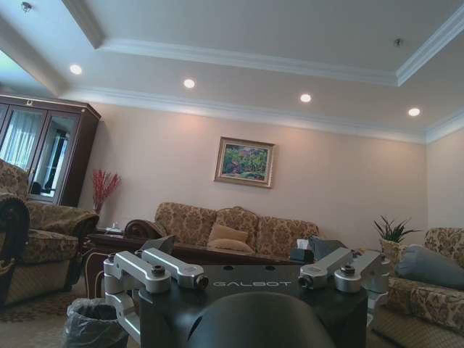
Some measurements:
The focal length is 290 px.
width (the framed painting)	0.8 metres.
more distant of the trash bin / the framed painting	The framed painting.
